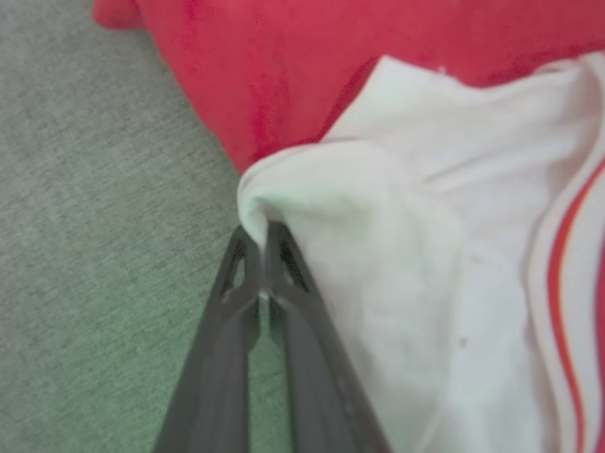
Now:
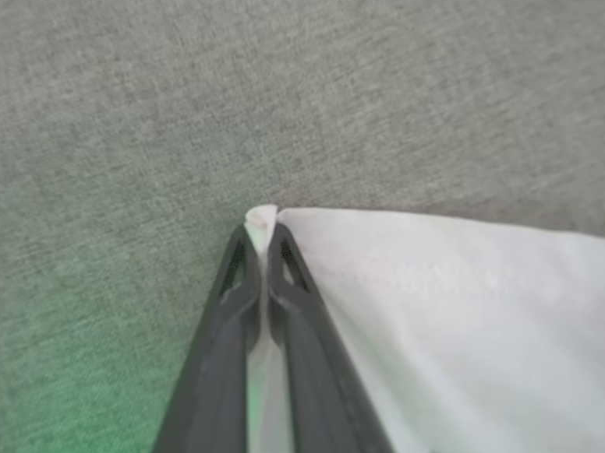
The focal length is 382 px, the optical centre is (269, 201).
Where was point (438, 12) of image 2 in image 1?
out of view
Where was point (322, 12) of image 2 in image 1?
out of view
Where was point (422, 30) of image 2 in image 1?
out of view
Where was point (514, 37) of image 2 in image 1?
out of view
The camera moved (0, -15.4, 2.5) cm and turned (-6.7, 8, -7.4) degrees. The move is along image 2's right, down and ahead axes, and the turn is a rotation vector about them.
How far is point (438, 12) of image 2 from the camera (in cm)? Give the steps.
In image 1: out of view, so can't triangulate
Depth ≈ 9.8 cm
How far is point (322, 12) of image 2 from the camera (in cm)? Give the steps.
In image 1: out of view, so can't triangulate
Depth ≈ 9.7 cm
